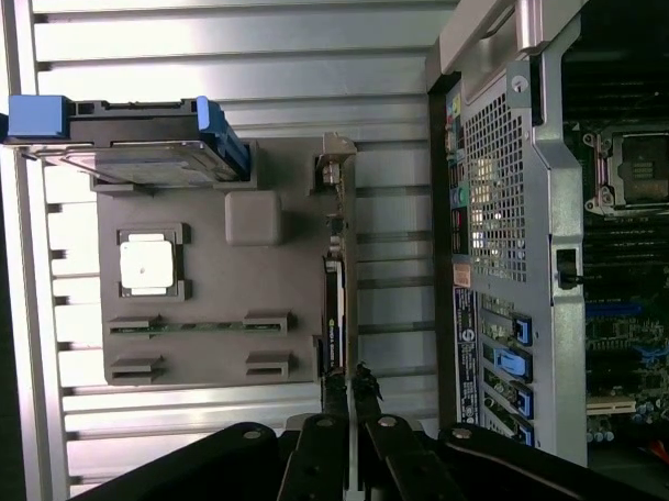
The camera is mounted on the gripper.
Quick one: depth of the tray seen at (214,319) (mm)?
366 mm

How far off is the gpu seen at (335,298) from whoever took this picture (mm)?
294 mm

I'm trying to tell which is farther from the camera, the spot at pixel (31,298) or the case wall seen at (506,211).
the spot at pixel (31,298)

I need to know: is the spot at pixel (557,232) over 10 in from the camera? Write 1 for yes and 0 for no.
0

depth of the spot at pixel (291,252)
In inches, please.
14.6 in

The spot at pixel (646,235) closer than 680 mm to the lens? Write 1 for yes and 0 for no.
1

